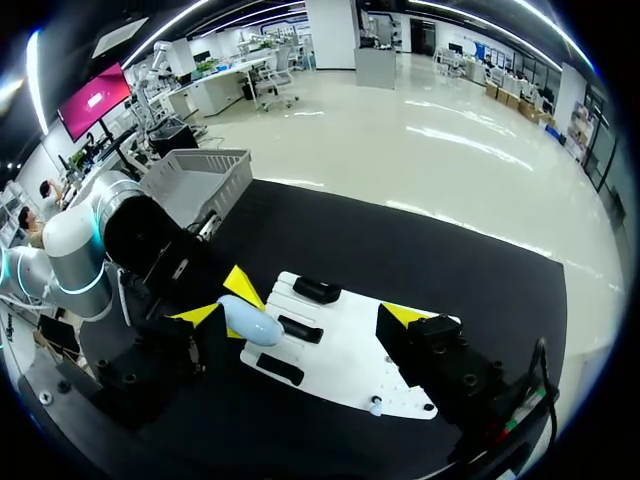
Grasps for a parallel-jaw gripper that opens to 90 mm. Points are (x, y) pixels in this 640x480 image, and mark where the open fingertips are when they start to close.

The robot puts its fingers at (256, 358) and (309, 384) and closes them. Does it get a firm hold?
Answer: Yes

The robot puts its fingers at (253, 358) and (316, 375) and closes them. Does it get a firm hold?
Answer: Yes

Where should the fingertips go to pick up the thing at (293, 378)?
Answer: [[276, 382], [290, 355]]

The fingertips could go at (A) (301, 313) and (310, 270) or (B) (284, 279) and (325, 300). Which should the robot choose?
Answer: A

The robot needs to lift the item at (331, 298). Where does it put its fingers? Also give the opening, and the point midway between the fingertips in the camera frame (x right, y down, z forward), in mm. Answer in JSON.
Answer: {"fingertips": [[312, 309], [323, 279]], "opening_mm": 48, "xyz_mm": [14, 87, 294]}

